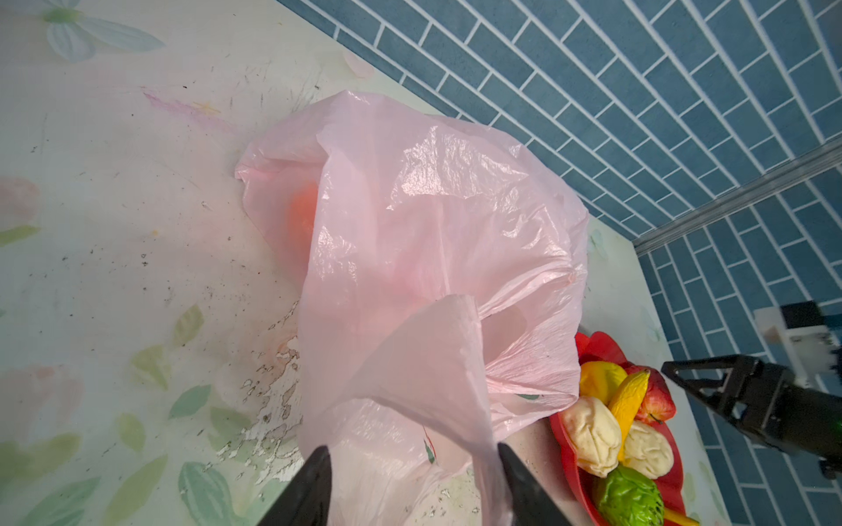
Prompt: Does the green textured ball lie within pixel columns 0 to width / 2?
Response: no

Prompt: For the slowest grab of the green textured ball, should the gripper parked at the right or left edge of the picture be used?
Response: left

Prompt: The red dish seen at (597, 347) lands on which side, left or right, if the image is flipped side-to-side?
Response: left

